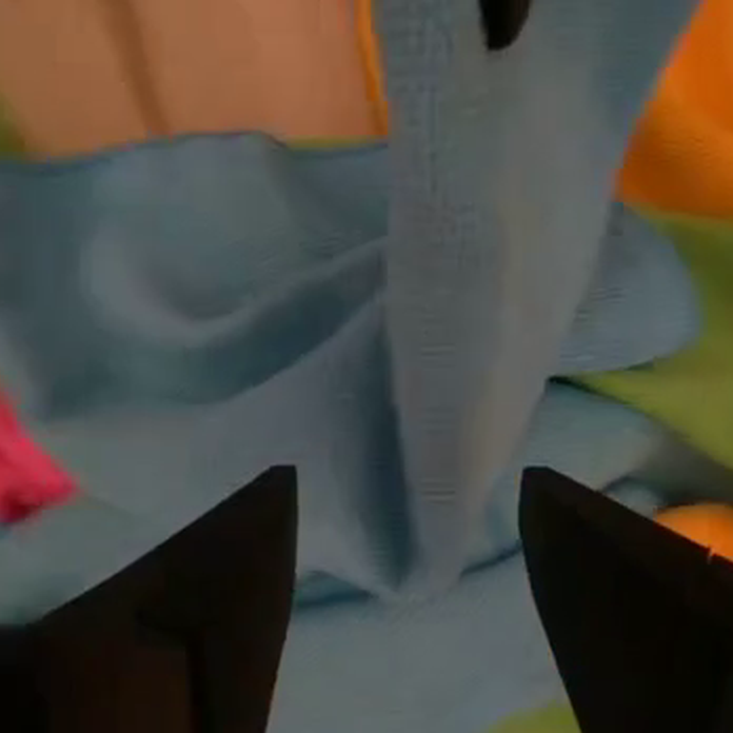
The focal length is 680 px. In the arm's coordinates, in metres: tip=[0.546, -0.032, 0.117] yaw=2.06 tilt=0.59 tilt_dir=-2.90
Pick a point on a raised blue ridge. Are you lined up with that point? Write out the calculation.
Raised blue ridge: at (460, 357)
Going straight down, the gripper lands at: (379, 513)
Offset right in the image ~ 0.006 m
Offset up in the image ~ 0.023 m
Image right, in the arm's axes = (cos(yaw), sin(yaw)) = (cos(2.06), sin(2.06)) = (-0.470, 0.883)
Image up, in the arm's axes = (-sin(yaw), cos(yaw)) = (-0.883, -0.470)
Move = offset right * image right + offset up * image up = 0.006 * (-0.470, 0.883) + 0.023 * (-0.883, -0.470) = (-0.023, -0.006) m
Target = tip + move = (0.546, -0.032) + (-0.023, -0.006) = (0.523, -0.038) m
Length of the move = sqrt((-0.023)**2 + (-0.006)**2) = 0.024 m
Lined up (within 0.02 m)? 0.024 >= 0.02, so no
